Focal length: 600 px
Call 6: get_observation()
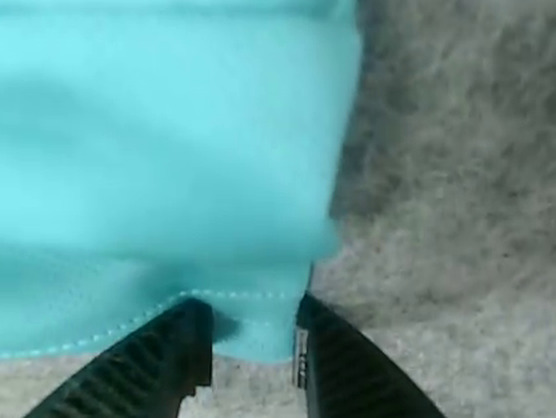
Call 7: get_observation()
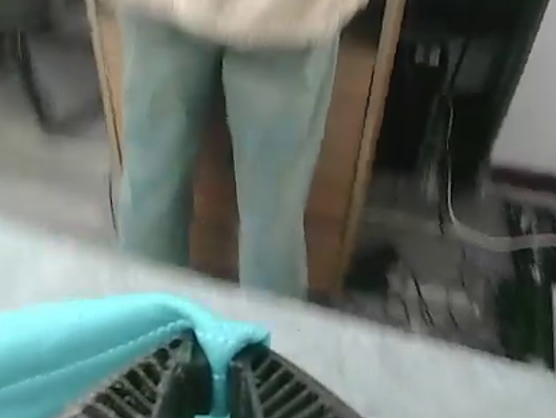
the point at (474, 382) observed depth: 39.3 cm.
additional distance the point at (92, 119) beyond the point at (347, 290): 47.0 cm.
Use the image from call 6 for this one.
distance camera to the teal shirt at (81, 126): 9.2 cm.
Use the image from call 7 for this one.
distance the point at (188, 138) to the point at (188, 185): 10.8 cm.
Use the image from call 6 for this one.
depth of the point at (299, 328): 11.8 cm.
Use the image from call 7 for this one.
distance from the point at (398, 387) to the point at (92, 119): 171.6 cm.
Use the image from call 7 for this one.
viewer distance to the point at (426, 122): 168.1 cm.
